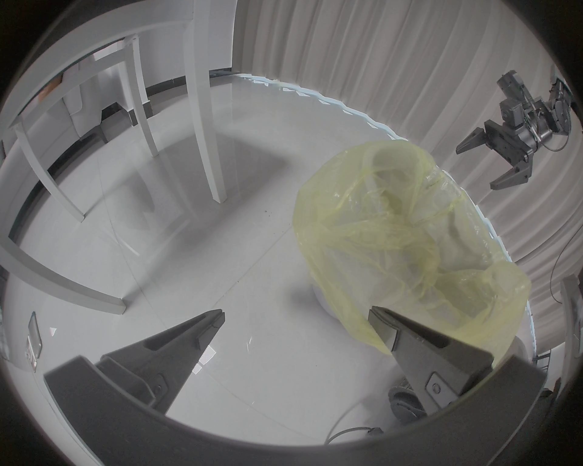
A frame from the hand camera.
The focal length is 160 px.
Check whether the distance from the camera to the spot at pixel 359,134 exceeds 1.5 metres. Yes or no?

No.

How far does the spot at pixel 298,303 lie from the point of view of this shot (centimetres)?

28.1 centimetres.

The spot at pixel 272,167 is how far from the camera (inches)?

18.0 inches.

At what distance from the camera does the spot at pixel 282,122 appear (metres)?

0.641 metres.

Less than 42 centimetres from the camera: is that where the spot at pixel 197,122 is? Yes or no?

Yes.

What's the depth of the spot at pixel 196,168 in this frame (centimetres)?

40.5 centimetres.

